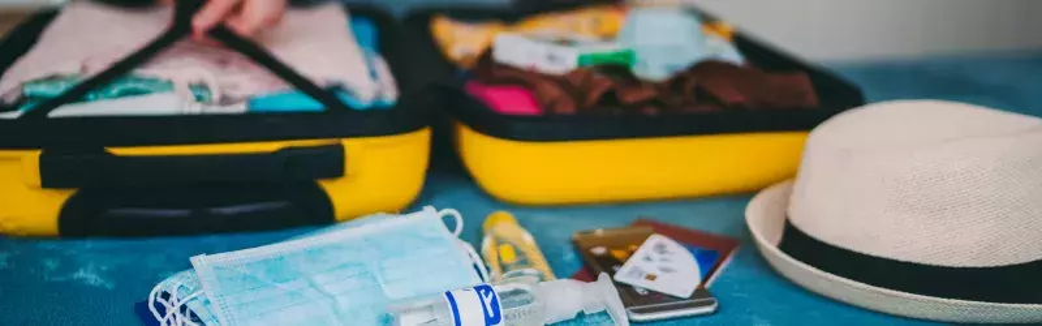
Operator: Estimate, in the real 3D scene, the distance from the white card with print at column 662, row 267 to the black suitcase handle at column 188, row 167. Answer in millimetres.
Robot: 403 mm.
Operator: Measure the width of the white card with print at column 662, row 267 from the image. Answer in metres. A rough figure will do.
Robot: 0.05 m.
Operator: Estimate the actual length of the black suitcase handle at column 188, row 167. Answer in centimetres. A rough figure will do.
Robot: 25 cm.
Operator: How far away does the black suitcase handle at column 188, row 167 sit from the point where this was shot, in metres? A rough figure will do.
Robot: 1.20 m.
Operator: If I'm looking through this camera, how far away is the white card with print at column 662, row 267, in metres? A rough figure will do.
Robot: 1.21 m.
